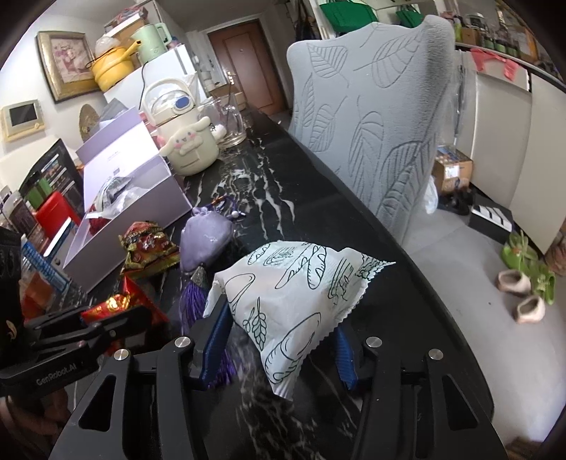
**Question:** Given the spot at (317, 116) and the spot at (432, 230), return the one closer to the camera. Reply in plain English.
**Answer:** It's the spot at (317, 116).

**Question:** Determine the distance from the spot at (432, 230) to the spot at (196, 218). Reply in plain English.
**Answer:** Just about 1222 millimetres.

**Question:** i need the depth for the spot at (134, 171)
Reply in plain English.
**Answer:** I'd estimate 377 millimetres.

